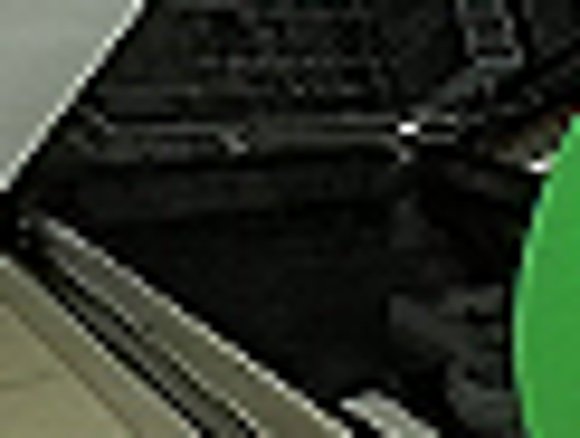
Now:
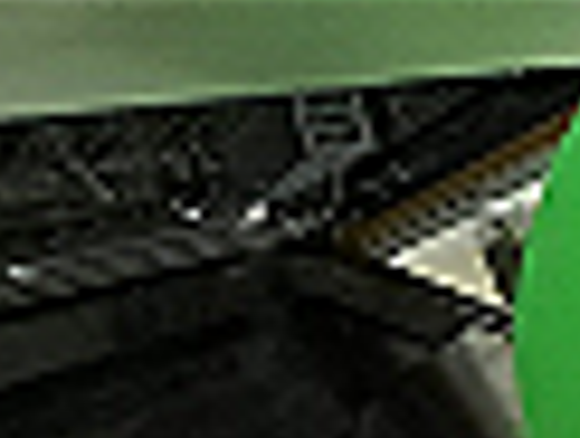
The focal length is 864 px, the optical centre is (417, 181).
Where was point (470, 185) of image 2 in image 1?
out of view
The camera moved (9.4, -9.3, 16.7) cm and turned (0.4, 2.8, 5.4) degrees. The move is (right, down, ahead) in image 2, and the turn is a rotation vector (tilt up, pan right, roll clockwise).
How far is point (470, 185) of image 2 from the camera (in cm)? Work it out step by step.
In image 1: out of view, so can't triangulate
Depth ~ 77.1 cm
